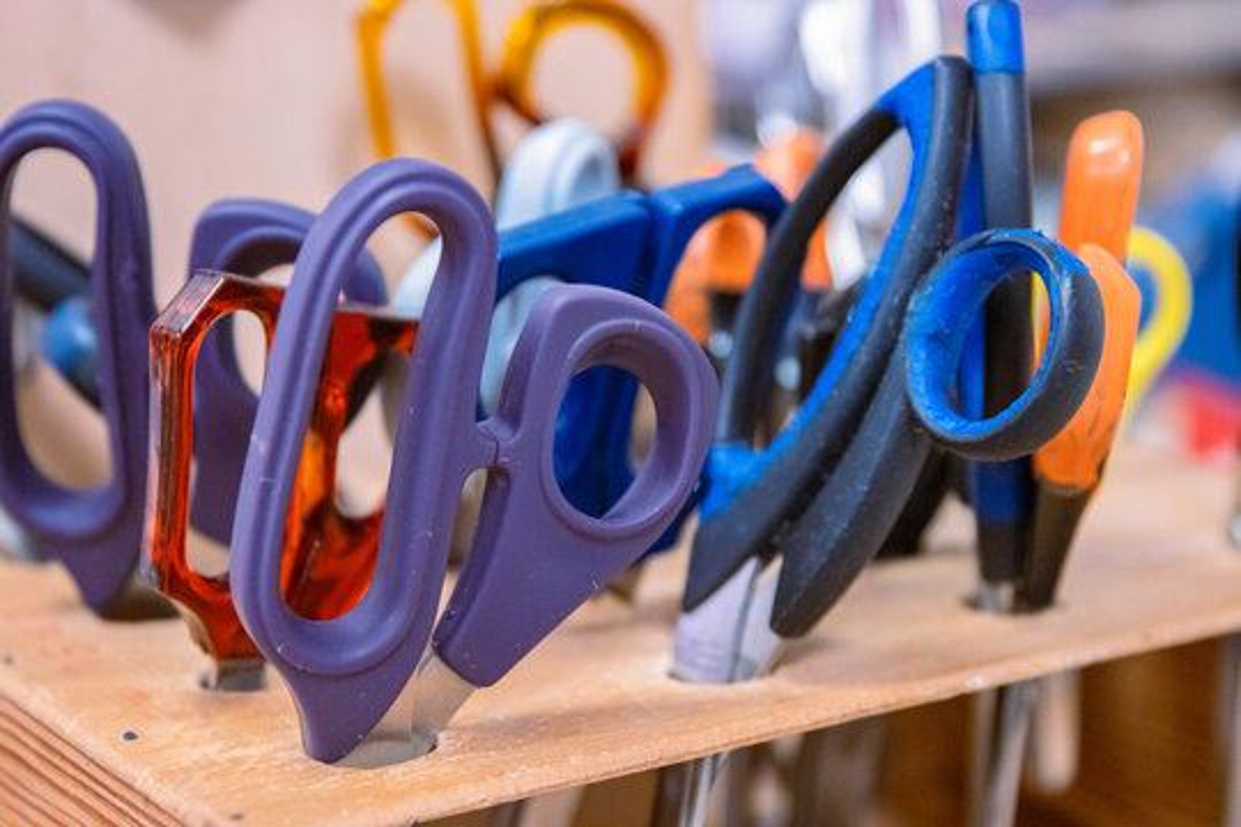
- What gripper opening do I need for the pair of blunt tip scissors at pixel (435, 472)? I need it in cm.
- 6.9 cm
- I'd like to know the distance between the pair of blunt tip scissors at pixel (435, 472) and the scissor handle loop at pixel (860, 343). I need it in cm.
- 9.0 cm
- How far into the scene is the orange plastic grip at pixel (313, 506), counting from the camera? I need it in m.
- 0.370 m
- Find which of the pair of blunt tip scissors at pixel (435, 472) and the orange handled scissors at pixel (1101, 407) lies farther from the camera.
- The orange handled scissors
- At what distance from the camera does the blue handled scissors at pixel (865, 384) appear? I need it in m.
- 0.373 m
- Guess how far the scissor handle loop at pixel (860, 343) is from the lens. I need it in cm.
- 37.5 cm
